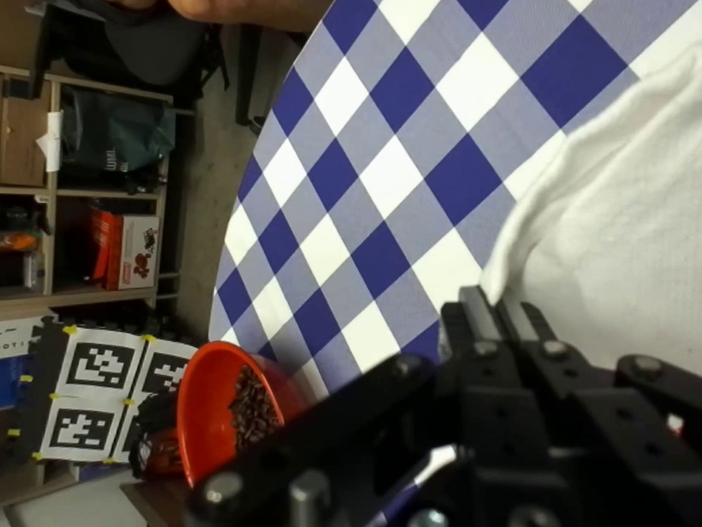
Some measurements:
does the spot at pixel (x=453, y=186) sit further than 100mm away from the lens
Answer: Yes
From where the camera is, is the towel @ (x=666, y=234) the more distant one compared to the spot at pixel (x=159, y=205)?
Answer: No
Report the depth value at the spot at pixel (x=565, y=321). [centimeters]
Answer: 15.8cm or so.
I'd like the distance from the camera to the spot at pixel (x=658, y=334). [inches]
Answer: The camera is 6.1in from the spot at pixel (x=658, y=334).
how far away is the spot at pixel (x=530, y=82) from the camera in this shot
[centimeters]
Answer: 30.8cm from the camera.
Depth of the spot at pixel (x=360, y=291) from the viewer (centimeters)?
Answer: That's 41.8cm.
